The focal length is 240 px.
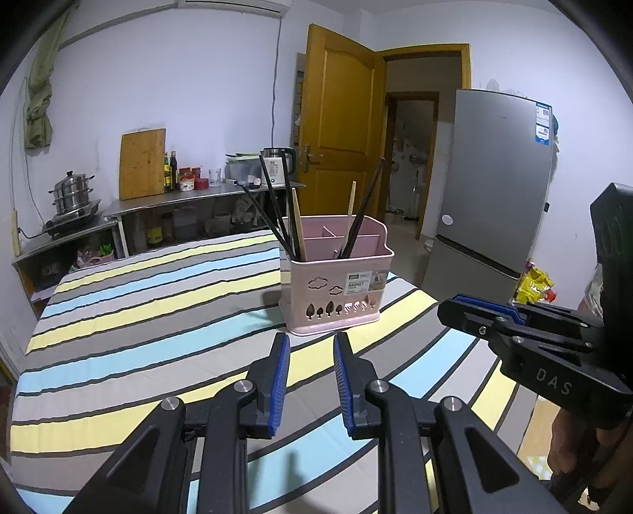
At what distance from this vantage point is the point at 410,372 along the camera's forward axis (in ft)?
0.889

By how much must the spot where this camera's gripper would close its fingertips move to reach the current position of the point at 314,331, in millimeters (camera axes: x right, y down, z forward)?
(2, 41, 200)

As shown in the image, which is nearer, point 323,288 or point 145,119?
point 323,288

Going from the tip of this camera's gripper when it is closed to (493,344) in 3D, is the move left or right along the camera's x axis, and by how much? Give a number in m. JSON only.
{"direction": "right", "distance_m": 0.097}

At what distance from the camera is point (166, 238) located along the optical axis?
4.427 feet

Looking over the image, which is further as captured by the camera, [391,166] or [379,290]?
[391,166]

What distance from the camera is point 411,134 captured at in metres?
3.109

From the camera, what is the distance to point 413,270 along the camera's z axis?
2.132 metres

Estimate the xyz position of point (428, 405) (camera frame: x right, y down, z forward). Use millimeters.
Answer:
(38, 43, 66)

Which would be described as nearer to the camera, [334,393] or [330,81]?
[334,393]

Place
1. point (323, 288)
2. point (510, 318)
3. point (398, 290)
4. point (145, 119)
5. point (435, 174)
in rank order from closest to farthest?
point (510, 318) < point (323, 288) < point (398, 290) < point (145, 119) < point (435, 174)

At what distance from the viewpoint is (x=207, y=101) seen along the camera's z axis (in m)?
1.199

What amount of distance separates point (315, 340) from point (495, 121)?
1112 mm

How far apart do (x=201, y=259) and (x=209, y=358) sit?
0.300 m

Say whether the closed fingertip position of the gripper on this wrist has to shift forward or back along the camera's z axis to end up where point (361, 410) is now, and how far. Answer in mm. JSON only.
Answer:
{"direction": "back", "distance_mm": 63}

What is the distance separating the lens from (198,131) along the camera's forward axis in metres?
1.274

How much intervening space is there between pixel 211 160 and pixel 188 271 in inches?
52.12

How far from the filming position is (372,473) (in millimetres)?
160

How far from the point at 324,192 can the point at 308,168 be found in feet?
0.784

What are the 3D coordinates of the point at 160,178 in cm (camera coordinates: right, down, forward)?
(-95.2, -60.6, 120.0)

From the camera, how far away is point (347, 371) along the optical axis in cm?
8.6

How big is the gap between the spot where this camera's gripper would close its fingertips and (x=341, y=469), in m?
0.144

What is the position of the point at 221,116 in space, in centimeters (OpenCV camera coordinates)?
(-62.9, -109.5, 131.5)

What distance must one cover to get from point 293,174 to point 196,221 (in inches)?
27.78

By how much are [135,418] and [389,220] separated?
3.697 meters

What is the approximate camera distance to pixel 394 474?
4.1 centimetres

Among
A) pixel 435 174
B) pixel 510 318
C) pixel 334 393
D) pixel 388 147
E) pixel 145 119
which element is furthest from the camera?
pixel 388 147
